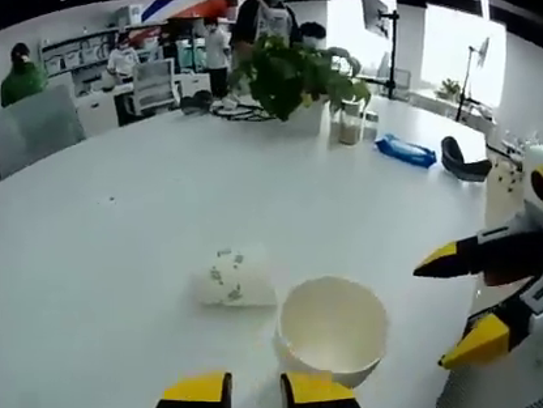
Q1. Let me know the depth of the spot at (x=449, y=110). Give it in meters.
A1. 2.604

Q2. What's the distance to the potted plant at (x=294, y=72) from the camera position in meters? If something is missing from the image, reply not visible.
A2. 0.649

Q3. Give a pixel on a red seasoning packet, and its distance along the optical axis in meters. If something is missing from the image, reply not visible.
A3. not visible

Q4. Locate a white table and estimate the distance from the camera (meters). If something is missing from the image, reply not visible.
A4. (x=92, y=245), 0.362 meters

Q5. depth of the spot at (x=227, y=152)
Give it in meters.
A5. 0.665

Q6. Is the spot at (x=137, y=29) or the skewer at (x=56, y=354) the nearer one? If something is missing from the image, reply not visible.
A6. not visible

